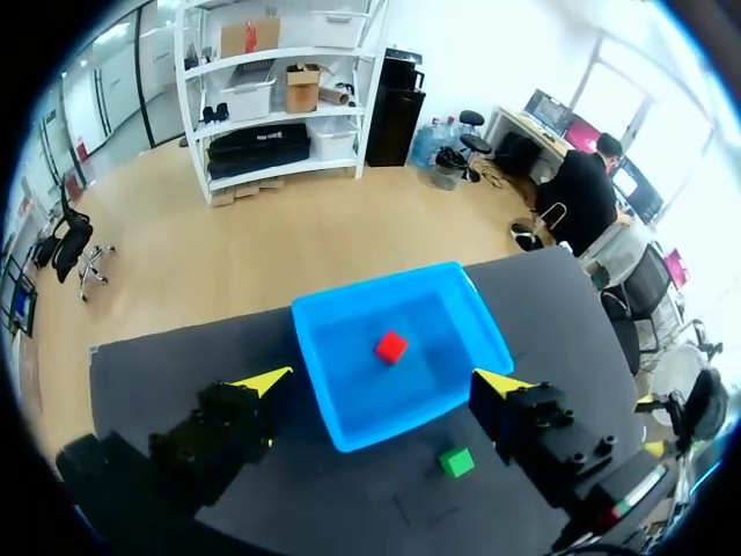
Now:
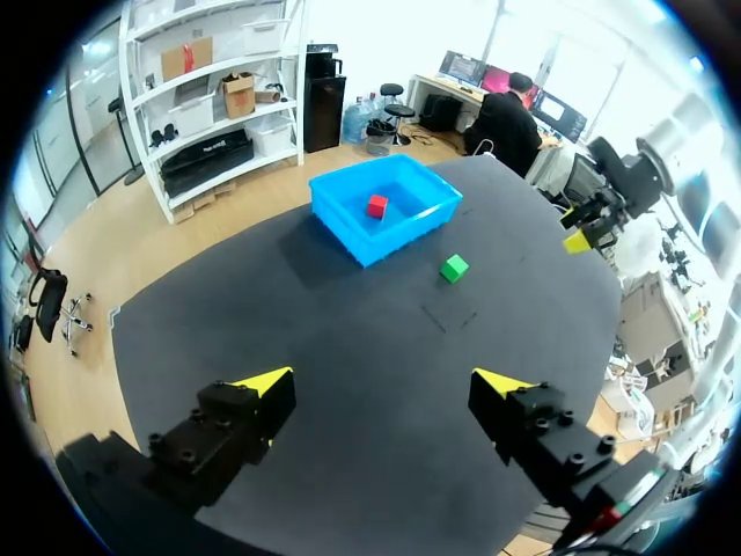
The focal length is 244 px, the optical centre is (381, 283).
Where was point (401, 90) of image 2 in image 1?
[481, 121]
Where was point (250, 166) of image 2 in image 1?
[302, 167]
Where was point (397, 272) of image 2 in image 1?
[383, 452]
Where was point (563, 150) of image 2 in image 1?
[633, 228]
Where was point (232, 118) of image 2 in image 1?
[290, 112]
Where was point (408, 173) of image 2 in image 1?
[454, 292]
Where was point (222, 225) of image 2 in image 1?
[258, 224]
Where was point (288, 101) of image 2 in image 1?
[356, 106]
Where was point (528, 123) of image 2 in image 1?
[608, 196]
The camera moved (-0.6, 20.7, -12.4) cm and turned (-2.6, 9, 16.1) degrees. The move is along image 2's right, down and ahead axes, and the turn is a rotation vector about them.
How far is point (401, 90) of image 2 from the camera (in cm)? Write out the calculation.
Same point in image 1: (481, 121)
Lens distortion: too large to triangulate
Estimated depth ~ 184.8 cm
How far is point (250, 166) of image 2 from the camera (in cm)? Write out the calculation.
Same point in image 1: (302, 167)
Lens distortion: too large to triangulate
Estimated depth ~ 141.6 cm
